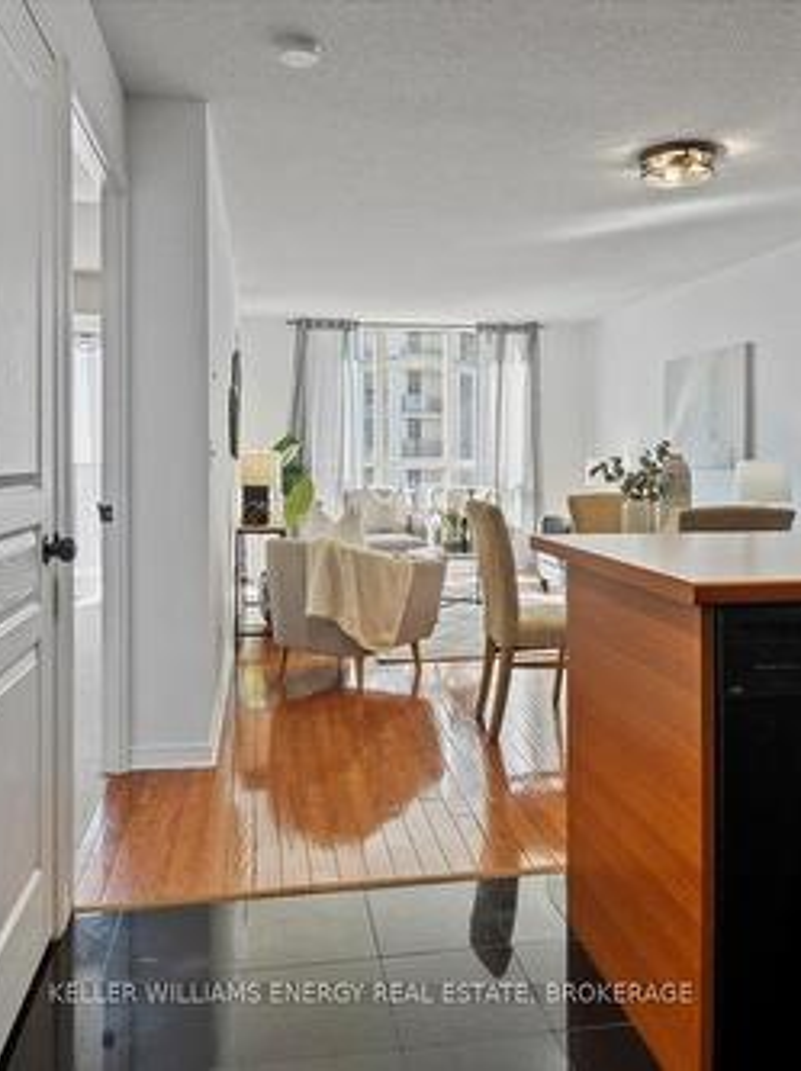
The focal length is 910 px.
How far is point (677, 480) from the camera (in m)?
4.992
